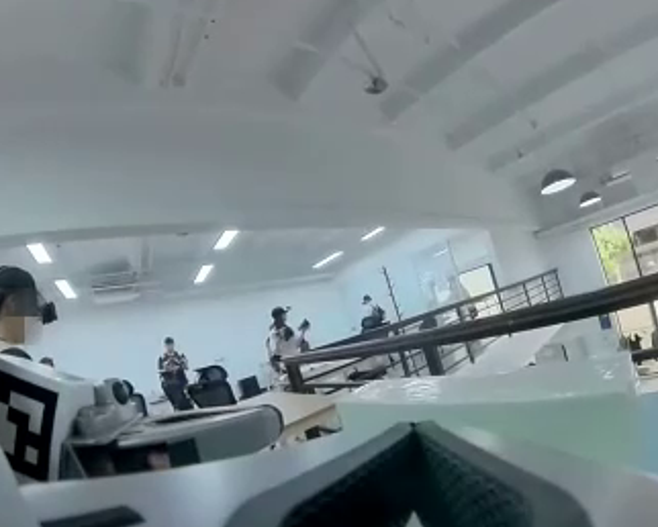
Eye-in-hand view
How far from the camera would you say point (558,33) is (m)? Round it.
About 2.57m.
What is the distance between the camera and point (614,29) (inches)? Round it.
About 90in.
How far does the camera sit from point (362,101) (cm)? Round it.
About 373cm.
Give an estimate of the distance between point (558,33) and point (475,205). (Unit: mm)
About 3092mm.
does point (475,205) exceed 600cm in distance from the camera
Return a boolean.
False
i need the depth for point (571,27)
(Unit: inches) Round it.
About 96in.
